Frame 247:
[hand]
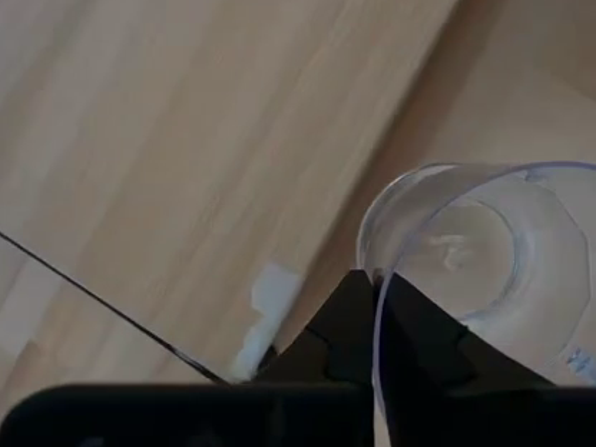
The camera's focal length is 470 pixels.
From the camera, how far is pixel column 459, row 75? 7.6 in
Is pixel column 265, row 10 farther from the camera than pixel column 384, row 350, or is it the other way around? pixel column 265, row 10
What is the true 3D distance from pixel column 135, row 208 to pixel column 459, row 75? 5.5 in
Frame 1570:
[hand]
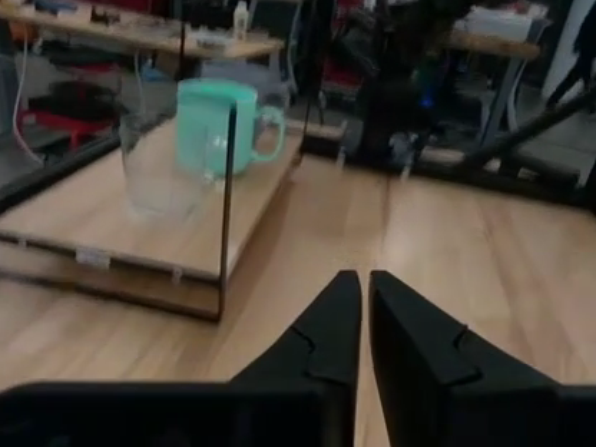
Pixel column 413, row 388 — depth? 3.0 in
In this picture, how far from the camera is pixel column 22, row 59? 114.0 in
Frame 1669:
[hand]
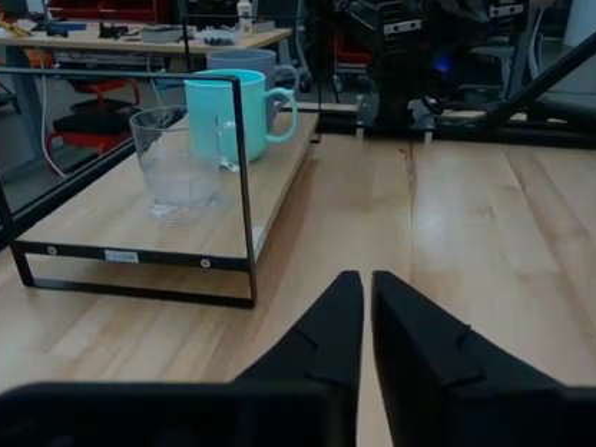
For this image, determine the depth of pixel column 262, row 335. 13.8 in
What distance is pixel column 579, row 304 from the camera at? 14.2 in
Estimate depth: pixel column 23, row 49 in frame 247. 6.5 in
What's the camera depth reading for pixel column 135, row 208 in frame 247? 6.3 in
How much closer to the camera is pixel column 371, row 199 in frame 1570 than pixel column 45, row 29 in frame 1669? 69.7 in
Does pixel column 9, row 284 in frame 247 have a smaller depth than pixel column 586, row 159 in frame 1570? yep
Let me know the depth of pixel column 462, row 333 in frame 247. 2.8 in
